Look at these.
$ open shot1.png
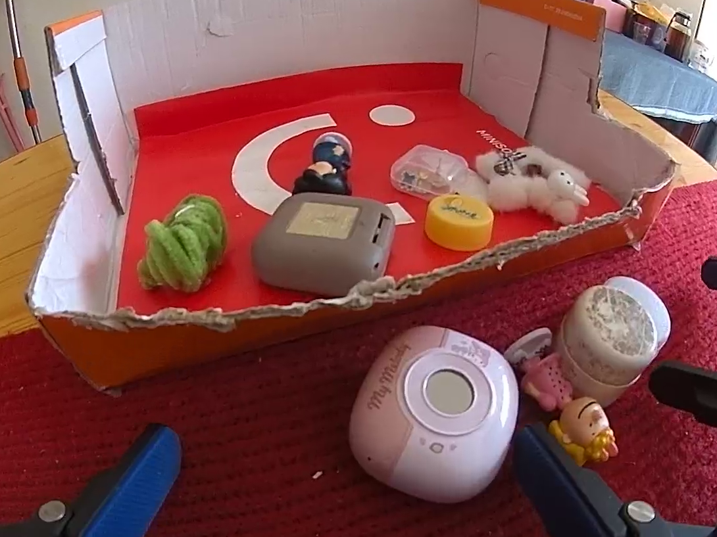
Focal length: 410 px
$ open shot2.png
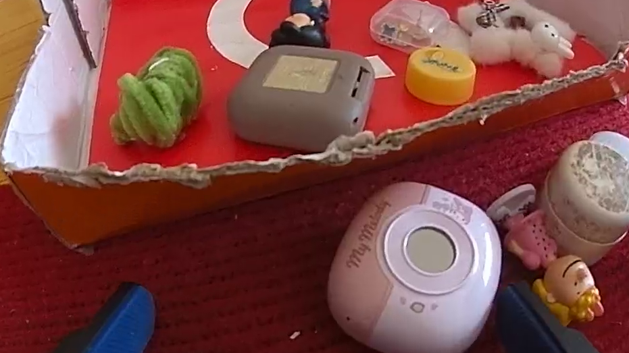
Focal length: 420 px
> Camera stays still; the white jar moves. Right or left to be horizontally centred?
Left
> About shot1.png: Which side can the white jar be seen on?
Right
